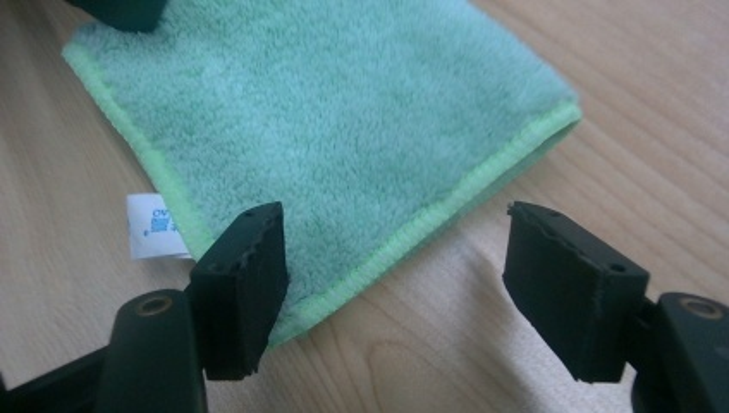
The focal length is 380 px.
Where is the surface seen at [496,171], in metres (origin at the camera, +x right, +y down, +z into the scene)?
(0.034, -0.009, 0.097)

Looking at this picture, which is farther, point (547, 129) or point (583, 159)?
point (583, 159)

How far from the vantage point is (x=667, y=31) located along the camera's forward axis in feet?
0.495

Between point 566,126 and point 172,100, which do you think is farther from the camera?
point 172,100

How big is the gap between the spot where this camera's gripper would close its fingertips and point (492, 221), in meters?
0.037

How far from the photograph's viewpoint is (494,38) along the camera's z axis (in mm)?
126

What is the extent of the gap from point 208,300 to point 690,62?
7.38 inches

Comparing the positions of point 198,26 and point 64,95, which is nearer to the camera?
point 198,26

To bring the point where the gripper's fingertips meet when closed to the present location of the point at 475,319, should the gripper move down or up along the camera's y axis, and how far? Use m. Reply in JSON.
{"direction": "down", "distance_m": 0.028}

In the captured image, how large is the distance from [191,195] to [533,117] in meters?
0.099

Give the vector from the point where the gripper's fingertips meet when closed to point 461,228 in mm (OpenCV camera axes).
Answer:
(24, 1, 13)

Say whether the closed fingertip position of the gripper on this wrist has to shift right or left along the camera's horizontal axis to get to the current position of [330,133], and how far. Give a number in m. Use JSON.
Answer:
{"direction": "left", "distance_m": 0.018}

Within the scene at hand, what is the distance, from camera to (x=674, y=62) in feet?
0.475

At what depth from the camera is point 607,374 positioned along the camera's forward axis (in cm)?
6.9

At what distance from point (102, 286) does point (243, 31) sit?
0.336 feet

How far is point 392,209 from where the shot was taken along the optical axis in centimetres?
9.7

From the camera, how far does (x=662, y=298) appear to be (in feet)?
0.204

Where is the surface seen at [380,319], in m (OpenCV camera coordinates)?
(0.005, 0.035, 0.116)

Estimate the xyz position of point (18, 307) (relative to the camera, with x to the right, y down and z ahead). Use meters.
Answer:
(-0.117, 0.034, 0.126)

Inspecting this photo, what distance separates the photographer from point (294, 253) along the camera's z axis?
0.095m

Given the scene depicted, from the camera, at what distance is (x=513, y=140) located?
10.5 centimetres

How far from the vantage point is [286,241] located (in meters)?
0.097

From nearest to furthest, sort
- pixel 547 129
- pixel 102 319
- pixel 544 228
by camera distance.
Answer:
pixel 544 228
pixel 547 129
pixel 102 319

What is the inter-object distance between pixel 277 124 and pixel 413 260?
61 mm

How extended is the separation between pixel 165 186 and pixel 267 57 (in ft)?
0.200

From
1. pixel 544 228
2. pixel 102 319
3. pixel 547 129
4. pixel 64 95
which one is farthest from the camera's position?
pixel 64 95

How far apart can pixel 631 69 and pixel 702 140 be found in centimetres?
3.6
